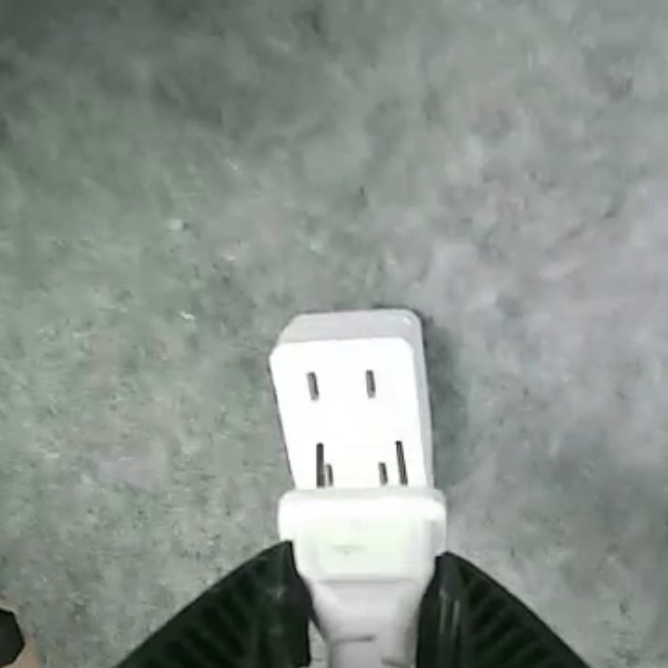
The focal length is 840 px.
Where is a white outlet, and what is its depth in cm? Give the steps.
Pixel: (348, 369)
Opposite edges: (280, 405), (427, 396)
Apparent span = sqrt((427 - 280)**2 + (405 - 396)**2) = 147 px
True span ~ 3.1 cm
Depth = focal length * true span / apparent span = 840 * 3.1 / 147 = 17.7 cm
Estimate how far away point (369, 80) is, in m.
0.16
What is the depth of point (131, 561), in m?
0.22
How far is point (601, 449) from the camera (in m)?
0.20
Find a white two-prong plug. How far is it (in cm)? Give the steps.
Pixel: (361, 518)
Opposite edges: (282, 534), (445, 525)
Apparent span = sqrt((445 - 282)**2 + (534 - 525)**2) = 163 px
True span ~ 2.3 cm
Depth = focal length * true span / apparent span = 840 * 2.3 / 163 = 11.9 cm
